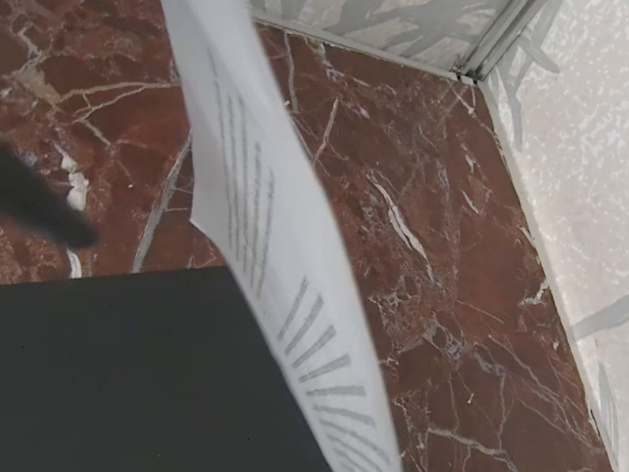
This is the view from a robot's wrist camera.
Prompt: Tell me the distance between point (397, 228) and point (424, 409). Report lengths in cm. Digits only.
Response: 17.3

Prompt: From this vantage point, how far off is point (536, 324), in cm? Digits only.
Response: 54.1

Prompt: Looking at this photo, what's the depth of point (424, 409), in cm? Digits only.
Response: 44.0

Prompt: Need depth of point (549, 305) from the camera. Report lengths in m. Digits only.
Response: 0.561

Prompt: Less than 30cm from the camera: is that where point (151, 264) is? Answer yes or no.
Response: No

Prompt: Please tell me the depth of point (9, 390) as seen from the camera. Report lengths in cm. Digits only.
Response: 34.8

